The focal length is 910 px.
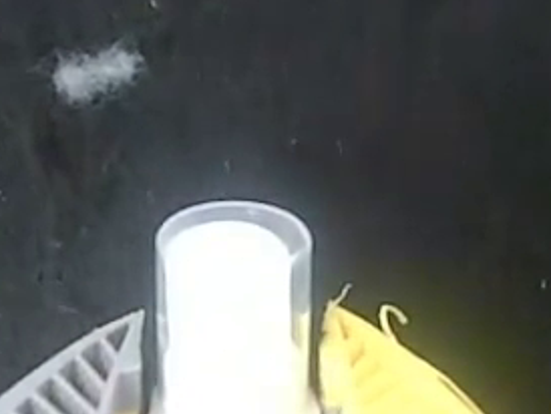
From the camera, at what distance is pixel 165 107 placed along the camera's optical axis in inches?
5.44

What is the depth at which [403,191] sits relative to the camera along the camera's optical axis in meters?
0.14

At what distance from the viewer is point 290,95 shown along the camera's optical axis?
0.455 ft

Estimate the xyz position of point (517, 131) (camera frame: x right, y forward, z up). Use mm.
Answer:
(37, 141, 12)

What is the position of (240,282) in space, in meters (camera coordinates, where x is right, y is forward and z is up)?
(-0.004, 0.114, -0.009)

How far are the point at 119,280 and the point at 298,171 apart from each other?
3.2 cm

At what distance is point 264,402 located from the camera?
0.381 ft

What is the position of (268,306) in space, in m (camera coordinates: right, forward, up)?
(-0.001, 0.115, -0.013)

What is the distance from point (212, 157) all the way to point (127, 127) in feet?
0.04

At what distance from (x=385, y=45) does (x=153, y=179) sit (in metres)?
0.04

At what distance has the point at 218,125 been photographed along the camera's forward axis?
0.14 m

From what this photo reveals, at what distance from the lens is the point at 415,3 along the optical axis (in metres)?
0.14

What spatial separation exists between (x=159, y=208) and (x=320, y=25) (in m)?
0.04

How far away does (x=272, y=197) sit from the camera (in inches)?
5.51

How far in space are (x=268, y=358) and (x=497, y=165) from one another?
0.165 ft

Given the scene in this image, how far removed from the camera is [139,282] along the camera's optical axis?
14.1 cm

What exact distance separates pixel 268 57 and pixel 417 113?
0.02 metres

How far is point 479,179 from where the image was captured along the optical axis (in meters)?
0.14
